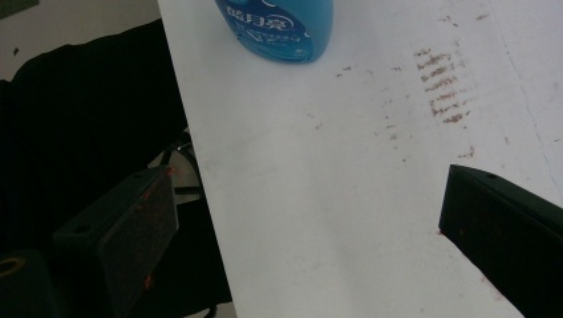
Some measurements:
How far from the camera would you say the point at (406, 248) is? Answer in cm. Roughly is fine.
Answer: 27 centimetres
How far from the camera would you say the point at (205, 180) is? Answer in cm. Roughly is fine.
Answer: 31 centimetres
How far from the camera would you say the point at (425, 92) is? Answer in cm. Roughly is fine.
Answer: 27 centimetres
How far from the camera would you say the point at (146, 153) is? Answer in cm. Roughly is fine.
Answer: 53 centimetres
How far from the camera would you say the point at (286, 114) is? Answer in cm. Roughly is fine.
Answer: 29 centimetres
